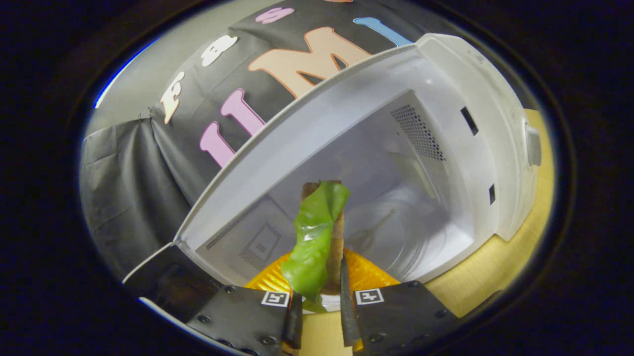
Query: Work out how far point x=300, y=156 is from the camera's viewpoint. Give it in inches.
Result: Roughly 3 inches from the viewpoint.
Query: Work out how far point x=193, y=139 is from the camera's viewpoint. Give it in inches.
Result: Roughly 20 inches from the viewpoint.
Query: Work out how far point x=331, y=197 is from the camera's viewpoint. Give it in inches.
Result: Roughly 4 inches from the viewpoint.
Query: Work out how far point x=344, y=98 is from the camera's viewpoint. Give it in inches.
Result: Roughly 3 inches from the viewpoint.
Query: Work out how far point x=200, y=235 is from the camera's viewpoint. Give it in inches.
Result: Roughly 5 inches from the viewpoint.
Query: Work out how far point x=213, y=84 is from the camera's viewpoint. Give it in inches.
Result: Roughly 16 inches from the viewpoint.
